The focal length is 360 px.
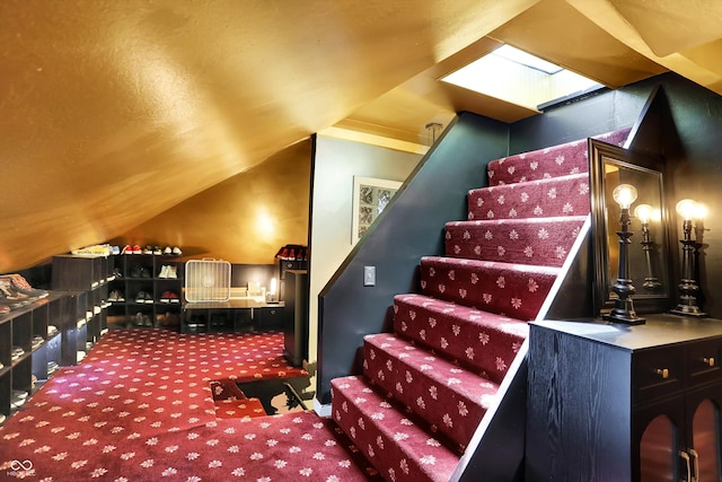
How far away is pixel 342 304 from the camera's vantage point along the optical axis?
7.86 ft

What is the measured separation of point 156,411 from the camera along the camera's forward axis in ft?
8.14

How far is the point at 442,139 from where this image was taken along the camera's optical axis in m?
2.74

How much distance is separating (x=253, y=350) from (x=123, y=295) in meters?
2.38

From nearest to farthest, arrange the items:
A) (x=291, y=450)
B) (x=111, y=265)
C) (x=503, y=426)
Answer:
(x=503, y=426) < (x=291, y=450) < (x=111, y=265)

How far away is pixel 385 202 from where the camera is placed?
3658mm

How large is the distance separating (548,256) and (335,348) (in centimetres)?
142

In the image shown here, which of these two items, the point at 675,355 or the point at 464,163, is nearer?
the point at 675,355

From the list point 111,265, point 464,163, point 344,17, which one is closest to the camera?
point 344,17

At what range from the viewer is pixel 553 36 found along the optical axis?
6.19 ft

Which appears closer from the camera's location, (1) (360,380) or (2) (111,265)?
(1) (360,380)

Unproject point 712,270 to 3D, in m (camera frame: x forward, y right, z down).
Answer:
(1.72, 1.70, 0.14)

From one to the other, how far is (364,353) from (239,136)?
1.56m

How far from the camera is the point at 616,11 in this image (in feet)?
4.00

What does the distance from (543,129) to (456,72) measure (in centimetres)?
90

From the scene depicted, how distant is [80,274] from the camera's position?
369 cm

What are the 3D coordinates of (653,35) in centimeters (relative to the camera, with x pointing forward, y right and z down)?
(126, 104, -73)

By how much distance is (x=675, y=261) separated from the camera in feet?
5.95

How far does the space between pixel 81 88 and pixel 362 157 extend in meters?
2.77

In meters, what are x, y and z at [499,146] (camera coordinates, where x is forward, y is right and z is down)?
(3.01, 1.17, -0.80)

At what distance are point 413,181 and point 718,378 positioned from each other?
186 cm

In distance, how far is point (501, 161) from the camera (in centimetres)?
281
